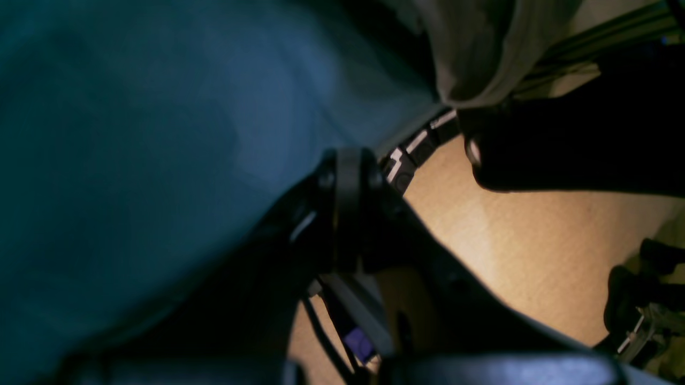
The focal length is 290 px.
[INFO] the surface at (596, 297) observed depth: 127.5 cm
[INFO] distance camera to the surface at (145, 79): 15.7 cm
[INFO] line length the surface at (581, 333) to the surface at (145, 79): 172.2 cm
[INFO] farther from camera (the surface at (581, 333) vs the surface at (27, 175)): The surface at (581, 333)
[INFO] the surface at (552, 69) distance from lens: 75.4 cm
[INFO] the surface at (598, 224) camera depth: 125.6 cm
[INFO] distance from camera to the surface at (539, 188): 94.2 cm
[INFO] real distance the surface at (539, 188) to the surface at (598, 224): 58.4 cm
